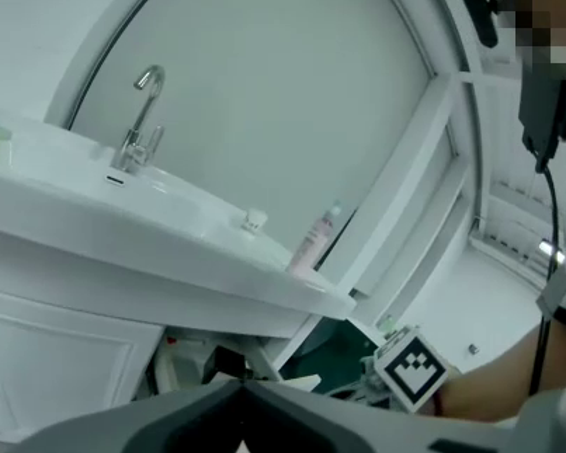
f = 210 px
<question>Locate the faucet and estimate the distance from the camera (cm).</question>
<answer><143, 115>, 45 centimetres</answer>
